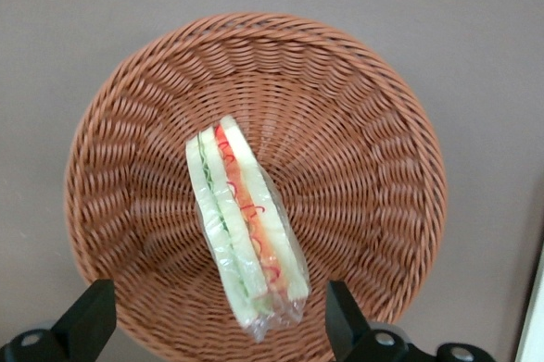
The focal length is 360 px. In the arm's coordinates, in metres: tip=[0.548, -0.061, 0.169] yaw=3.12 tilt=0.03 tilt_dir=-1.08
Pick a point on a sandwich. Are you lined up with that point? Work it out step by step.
Sandwich: at (243, 222)
Going straight down, the gripper lands at: (232, 235)
Gap right in the image ≈ 0.007 m
Gap up in the image ≈ 0.007 m
Image right, in the arm's axes = (cos(yaw), sin(yaw)) = (cos(3.12), sin(3.12)) = (-1.000, 0.022)
Image up, in the arm's axes = (-sin(yaw), cos(yaw)) = (-0.022, -1.000)
Move = gap right · image right + gap up · image up = 0.007 · (-1.000, 0.022) + 0.007 · (-0.022, -1.000) = (-0.007, -0.007) m
New position = tip + move = (0.548, -0.061) + (-0.007, -0.007) = (0.541, -0.068) m
Length of the move = √((-0.007)² + (-0.007)²) = 0.010 m
Lined up (within 0.02 m)? 0.010 < 0.02, so yes
